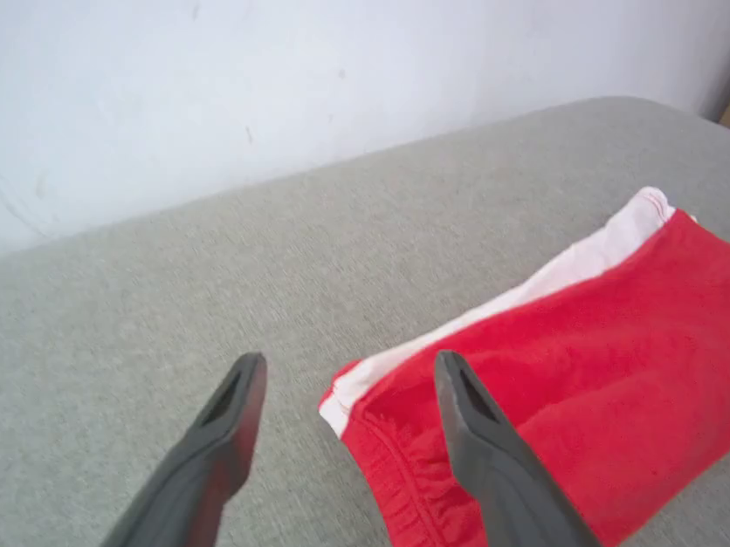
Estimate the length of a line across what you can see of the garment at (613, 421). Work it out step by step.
Real span ~ 15.3 cm
Opposite edges: (528, 279), (663, 504)
Apparent span = sqrt((663 - 528)**2 + (504 - 279)**2) = 262 px
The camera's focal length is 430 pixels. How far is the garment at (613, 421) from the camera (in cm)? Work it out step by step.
Distance from the camera = focal length * real span / apparent span = 430 * 15.3 / 262 = 25.1 cm
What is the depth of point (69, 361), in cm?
28.1
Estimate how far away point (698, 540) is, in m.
0.195
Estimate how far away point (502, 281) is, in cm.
30.4
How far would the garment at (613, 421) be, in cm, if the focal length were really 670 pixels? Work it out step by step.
Distance from the camera = focal length * real span / apparent span = 670 * 15.3 / 262 = 39.1 cm
